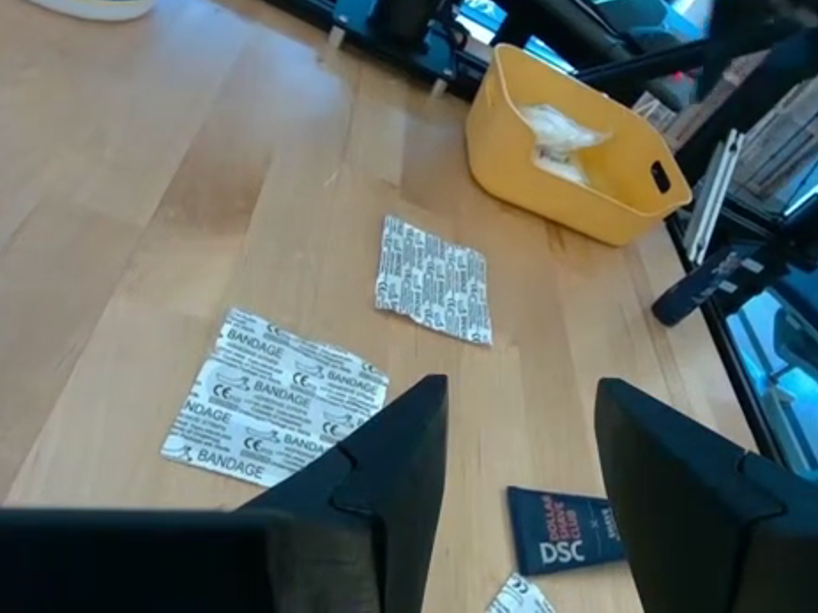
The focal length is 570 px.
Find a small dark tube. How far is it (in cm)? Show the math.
Position in the image: (562, 523)
Endpoints: (560, 493), (572, 568)
Size in pixels = sqrt((572 - 560)^2 + (568 - 493)^2) = 76 px
Real size ≈ 3.8 cm
Distance from the camera = focal length * real size / size in pixels = 570 * 3.8 / 76 = 28.5 cm
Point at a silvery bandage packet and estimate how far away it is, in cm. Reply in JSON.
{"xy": [283, 393], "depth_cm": 28.1}
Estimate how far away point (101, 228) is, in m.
0.287
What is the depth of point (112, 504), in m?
0.216
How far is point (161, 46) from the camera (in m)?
0.398
